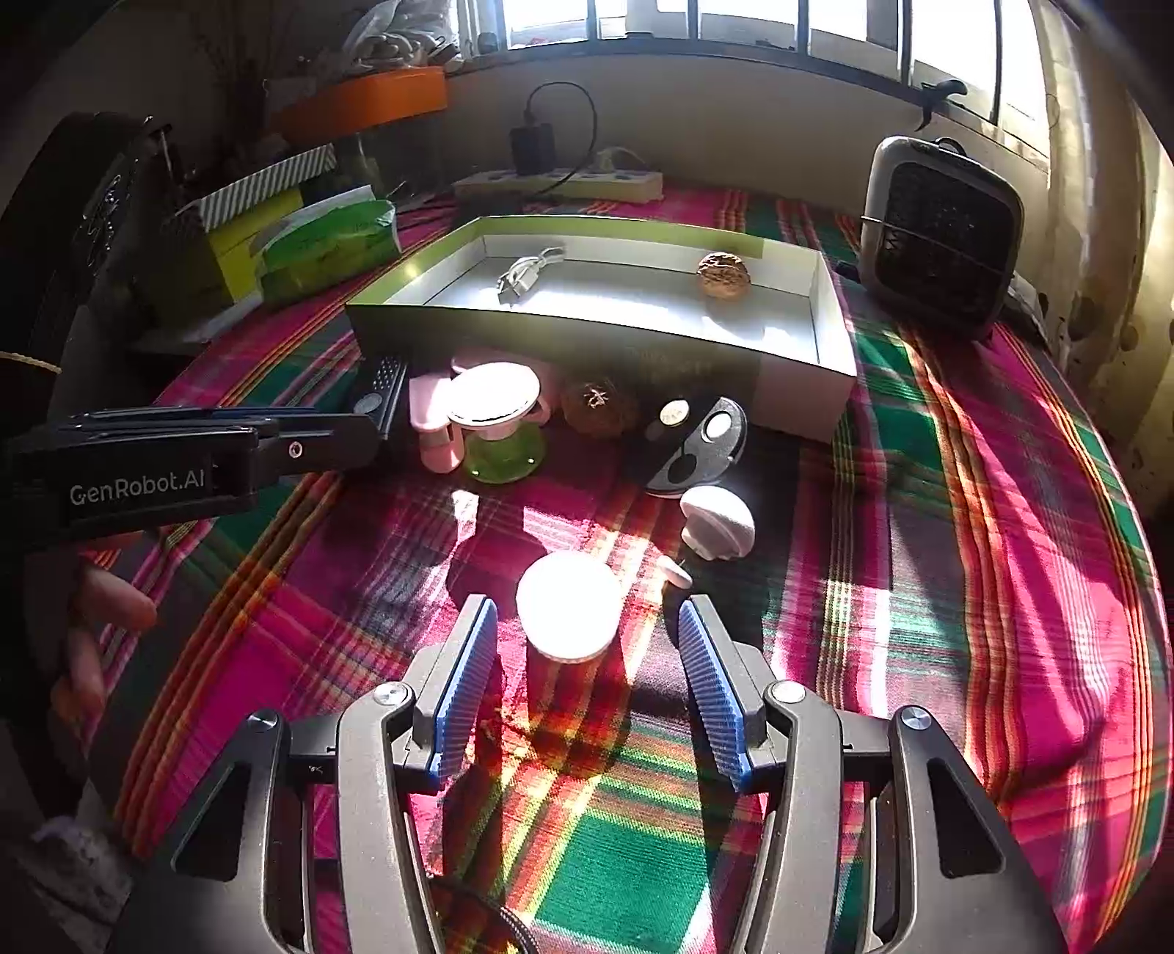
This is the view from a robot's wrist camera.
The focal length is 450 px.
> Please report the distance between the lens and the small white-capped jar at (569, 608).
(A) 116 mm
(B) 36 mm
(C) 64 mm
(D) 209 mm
A
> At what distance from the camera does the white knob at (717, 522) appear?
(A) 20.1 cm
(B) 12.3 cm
B
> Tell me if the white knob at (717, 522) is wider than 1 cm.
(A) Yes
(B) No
A
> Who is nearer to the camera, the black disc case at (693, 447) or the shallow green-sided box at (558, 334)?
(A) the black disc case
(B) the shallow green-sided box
A
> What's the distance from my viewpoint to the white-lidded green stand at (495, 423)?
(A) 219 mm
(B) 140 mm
B
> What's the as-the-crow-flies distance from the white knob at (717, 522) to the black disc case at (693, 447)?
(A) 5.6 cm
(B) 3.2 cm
B
